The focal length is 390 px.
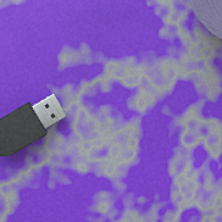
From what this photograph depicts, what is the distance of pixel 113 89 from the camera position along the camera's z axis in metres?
0.19

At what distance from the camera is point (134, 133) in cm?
19.5

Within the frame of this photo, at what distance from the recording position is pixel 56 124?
0.614 feet

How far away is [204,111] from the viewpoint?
200 mm

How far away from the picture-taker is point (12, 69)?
0.593 feet

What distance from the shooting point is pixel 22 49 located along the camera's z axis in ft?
0.59

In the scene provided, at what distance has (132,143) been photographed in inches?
7.67
